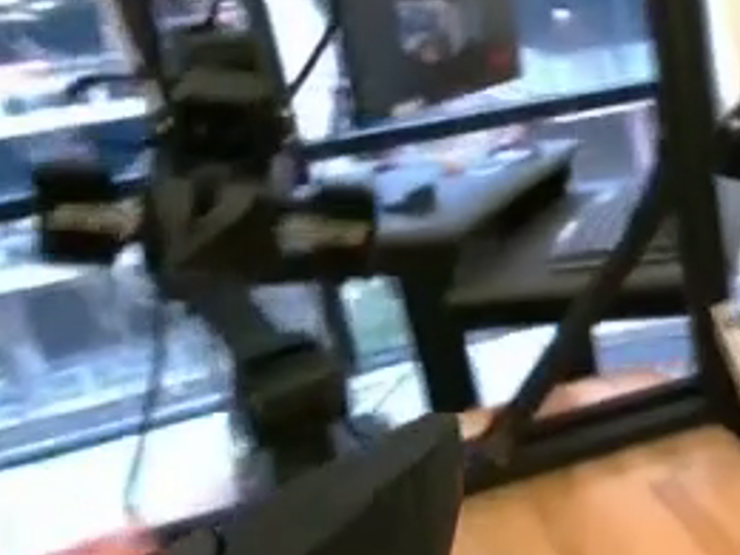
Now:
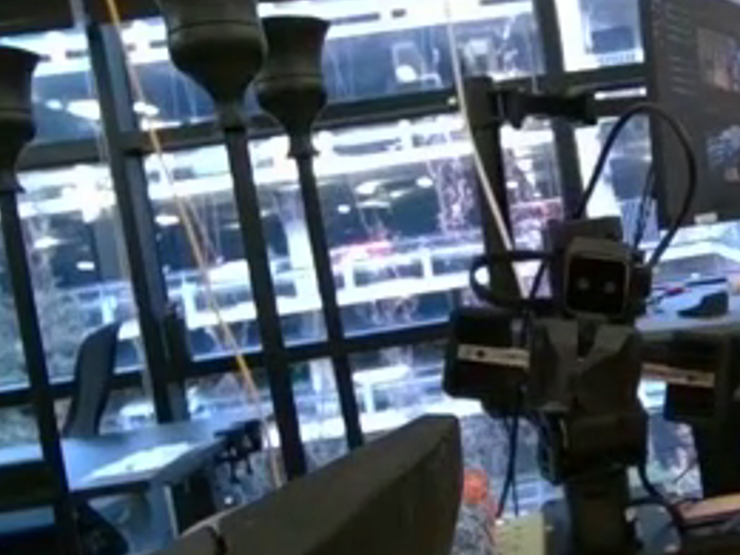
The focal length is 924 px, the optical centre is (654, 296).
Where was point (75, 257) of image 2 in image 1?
out of view
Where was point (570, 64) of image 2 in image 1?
out of view
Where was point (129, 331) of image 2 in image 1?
out of view
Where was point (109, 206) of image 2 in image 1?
out of view
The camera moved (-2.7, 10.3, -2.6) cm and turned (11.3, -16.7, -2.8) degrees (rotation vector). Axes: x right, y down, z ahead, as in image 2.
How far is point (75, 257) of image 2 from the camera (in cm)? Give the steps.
Same point in image 1: out of view, so can't triangulate
Depth by eye ≈ 330.9 cm
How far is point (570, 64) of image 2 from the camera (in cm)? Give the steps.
Same point in image 1: out of view, so can't triangulate
Depth by eye ≈ 338.6 cm
